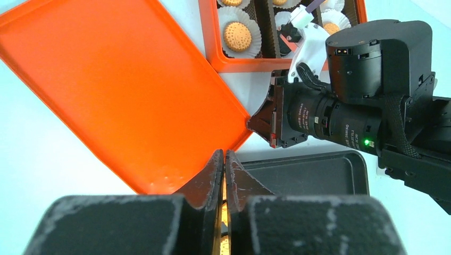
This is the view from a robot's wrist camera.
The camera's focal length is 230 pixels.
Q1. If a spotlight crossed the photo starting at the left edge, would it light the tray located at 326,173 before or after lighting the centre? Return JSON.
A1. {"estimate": "after"}

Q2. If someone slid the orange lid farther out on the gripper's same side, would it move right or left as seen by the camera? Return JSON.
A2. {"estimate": "left"}

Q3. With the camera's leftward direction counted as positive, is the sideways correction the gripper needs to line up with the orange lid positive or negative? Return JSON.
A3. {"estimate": "positive"}

